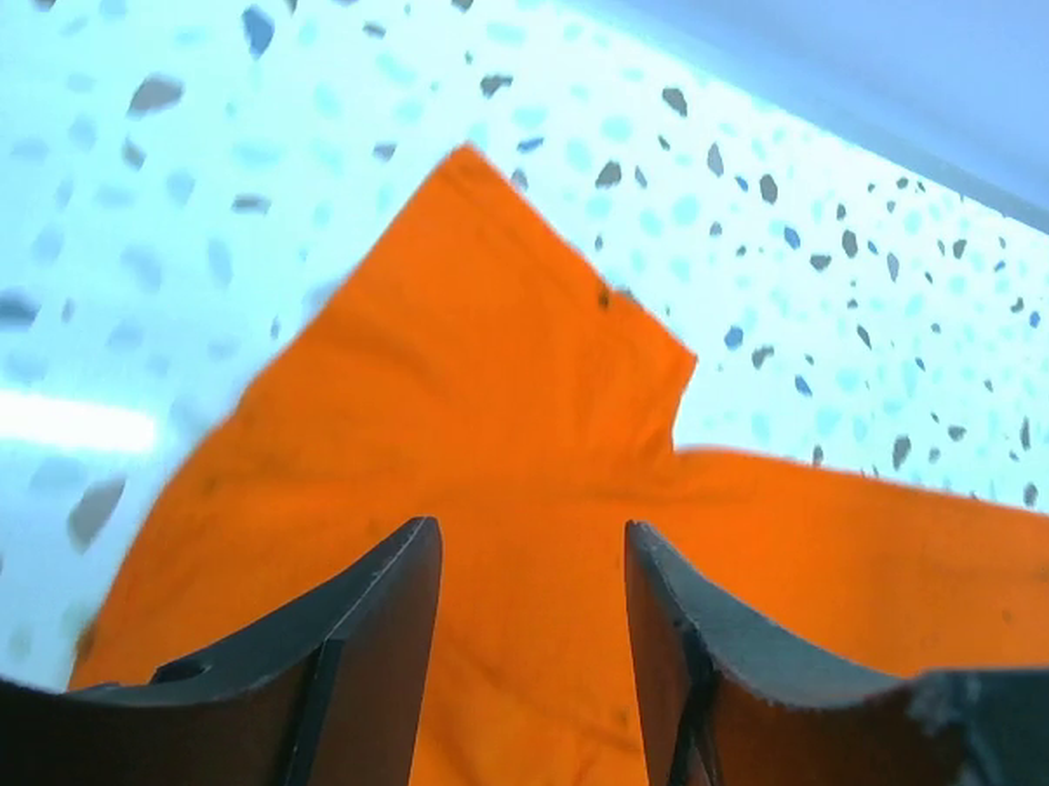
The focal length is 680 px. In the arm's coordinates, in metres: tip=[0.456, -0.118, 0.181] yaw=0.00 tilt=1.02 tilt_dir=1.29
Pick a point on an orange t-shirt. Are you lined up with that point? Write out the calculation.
Orange t-shirt: at (474, 388)
Spot straight below the gripper: (386, 515)
Gap right in the image ≈ 0.038 m
Gap up in the image ≈ 0.059 m
Image right, in the arm's axes = (cos(yaw), sin(yaw)) = (cos(0.00), sin(0.00)) = (1.000, 0.000)
Image up, in the arm's axes = (-sin(yaw), cos(yaw)) = (0.000, 1.000)
Move = gap right × image right + gap up × image up = 0.038 × (1.000, 0.000) + 0.059 × (0.000, 1.000) = (0.038, 0.059) m
Target = tip + move = (0.456, -0.118) + (0.038, 0.059) = (0.494, -0.059) m
Distance to move = √(0.038² + 0.059²) = 0.070 m
Lined up (within 0.02 m)? 0.070 ≥ 0.02, so no
